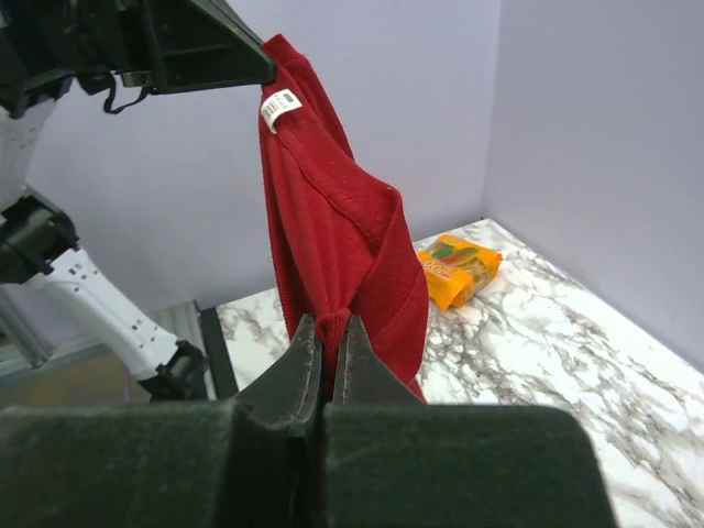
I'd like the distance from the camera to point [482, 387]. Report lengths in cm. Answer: 71.3
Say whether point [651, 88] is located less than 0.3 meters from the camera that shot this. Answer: no
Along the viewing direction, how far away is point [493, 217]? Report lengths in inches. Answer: 43.6
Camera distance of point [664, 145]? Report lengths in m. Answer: 0.660
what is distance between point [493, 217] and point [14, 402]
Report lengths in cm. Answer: 108.2
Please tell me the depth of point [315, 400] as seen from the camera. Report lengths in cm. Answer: 7.8
